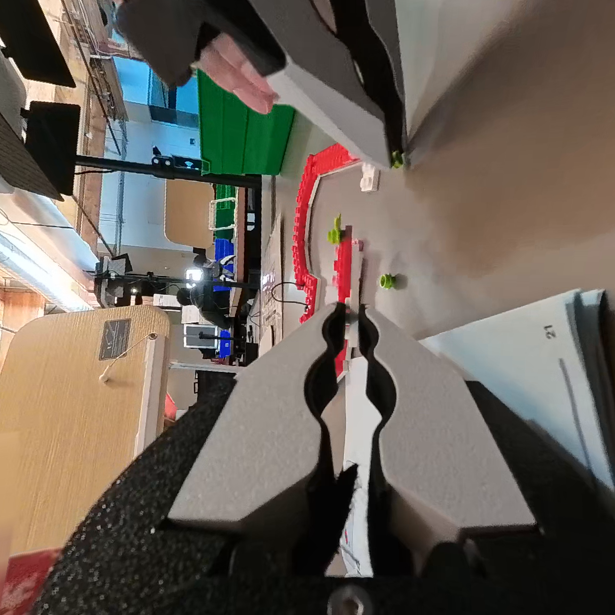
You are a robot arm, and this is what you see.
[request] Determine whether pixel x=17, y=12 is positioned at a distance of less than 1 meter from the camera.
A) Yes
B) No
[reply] A
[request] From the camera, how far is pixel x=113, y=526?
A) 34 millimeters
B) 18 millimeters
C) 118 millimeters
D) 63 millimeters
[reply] D
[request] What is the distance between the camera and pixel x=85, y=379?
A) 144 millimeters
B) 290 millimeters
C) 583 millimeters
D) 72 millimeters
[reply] C
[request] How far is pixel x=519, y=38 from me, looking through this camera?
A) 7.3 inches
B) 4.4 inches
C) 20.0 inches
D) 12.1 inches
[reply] B
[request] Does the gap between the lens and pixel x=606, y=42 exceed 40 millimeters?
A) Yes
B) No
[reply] A
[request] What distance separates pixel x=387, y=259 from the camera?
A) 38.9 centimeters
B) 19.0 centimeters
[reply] B
